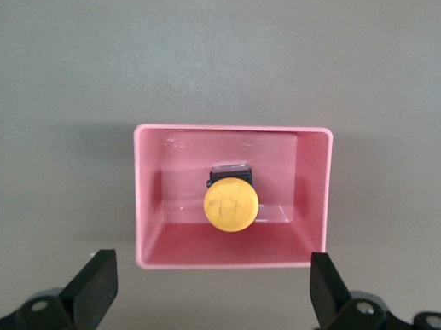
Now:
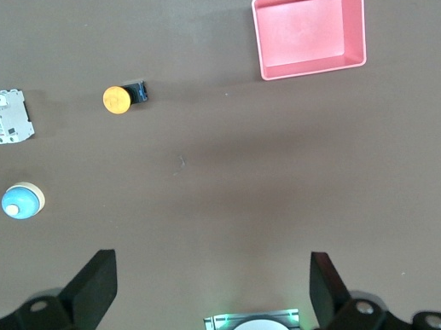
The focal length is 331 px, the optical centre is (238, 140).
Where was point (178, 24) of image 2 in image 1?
[28, 131]
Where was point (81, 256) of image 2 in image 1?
out of view
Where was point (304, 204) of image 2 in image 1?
out of view
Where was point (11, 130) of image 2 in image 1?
out of view
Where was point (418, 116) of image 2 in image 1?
hidden
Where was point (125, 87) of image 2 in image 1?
out of view
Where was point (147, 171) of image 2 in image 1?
out of view
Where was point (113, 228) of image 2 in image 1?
out of view
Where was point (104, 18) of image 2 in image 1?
out of view
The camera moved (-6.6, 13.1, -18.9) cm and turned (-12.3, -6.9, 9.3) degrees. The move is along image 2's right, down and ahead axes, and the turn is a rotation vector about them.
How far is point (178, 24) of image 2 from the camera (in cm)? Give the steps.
Same point in image 1: (28, 131)
Lens distortion: small
Corrected for the turn = (28, 131) rotated by (12.3, 6.9, -9.3) degrees = (73, 91)
Parallax in x = 73 - 178 = -105 px
Pixels from centre = 73 - 238 = -165 px
Depth = (focal length × move right - pixels from centre × move ahead) / parallax = (331 × (-6.6) - (-165) × (-18.9)) / (-105) = (-2184.6 - 3118.5) / (-105) = -5303.1 / (-105) = 50.5 cm
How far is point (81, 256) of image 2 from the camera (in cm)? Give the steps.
Same point in image 1: out of view, so can't triangulate
Depth ≈ 63.5 cm
